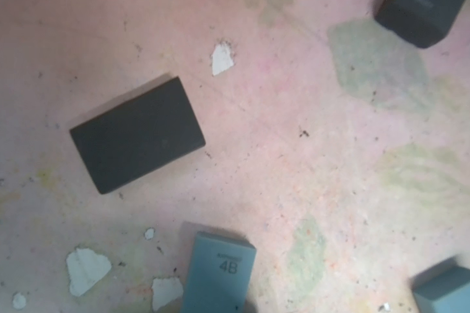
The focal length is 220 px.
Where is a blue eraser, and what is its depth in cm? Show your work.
Location: (223, 257)
Edges: (185, 288), (244, 301)
Span in the image = √((244 − 185)² + (301 − 288)²) = 60 px
Physical span ≈ 2.3 cm
Distance = focal length × physical span / span in the image = 220 × 2.3 / 60 = 8.4 cm
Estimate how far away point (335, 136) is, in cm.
8.9
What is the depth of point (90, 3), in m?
0.08
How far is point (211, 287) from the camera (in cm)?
8.3
